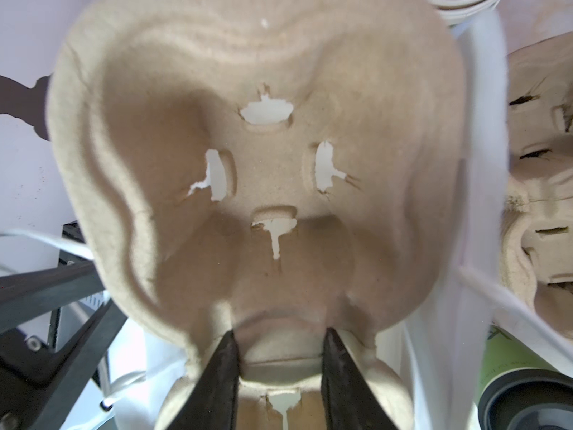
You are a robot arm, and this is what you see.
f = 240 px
- Tell me whether pixel (94, 174) is closer to the camera than pixel (502, 373).
= Yes
- Measured from the camera, is pixel (23, 51) farther than pixel (527, 416)?
= Yes
- Can you tell me which is farther away, pixel (514, 92) or pixel (126, 99)?
= pixel (514, 92)
- Give an estimate of the distance between pixel (23, 51) and pixel (507, 56). Measure in inches. Leave out the unit.
= 23.8
- Say the depth of pixel (507, 56). Measure in inches. Leave out the unit.
= 6.9
